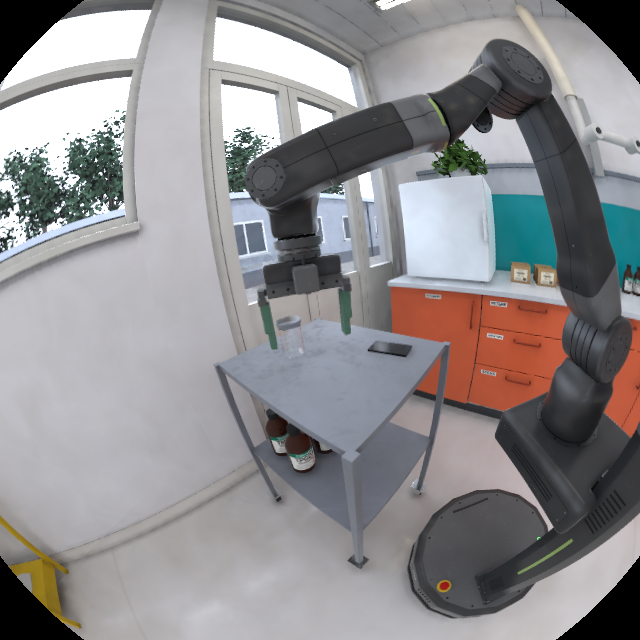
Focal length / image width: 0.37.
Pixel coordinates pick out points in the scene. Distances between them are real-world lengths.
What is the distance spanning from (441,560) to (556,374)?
0.718 m

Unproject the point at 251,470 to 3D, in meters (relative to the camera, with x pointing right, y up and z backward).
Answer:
(-0.410, -0.901, -1.199)

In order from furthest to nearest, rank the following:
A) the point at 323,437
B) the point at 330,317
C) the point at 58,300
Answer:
1. the point at 330,317
2. the point at 58,300
3. the point at 323,437

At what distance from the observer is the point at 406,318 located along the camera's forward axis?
4.885 ft

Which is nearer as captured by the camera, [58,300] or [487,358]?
[58,300]

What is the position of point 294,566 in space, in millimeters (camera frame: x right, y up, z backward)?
(-111, -1075, -643)

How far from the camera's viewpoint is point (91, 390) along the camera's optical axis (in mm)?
601

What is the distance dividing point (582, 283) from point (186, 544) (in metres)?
1.654

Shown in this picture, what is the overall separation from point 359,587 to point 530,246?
2.266 metres

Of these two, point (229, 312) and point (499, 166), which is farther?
point (499, 166)

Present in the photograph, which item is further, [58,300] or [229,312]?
[229,312]

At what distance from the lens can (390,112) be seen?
0.170m

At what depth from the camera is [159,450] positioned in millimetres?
817

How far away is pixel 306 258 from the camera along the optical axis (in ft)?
1.028

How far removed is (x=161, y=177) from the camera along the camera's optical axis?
0.693 m

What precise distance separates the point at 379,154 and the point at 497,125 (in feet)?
6.632

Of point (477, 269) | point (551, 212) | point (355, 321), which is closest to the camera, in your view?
point (551, 212)

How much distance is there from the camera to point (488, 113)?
15.0 centimetres

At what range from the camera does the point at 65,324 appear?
51.6cm

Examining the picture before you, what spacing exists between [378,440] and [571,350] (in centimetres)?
76.2

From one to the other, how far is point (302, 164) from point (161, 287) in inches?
33.18

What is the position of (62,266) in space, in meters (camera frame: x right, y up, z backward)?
(-0.919, 0.191, -0.481)

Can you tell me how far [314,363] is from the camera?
0.673m
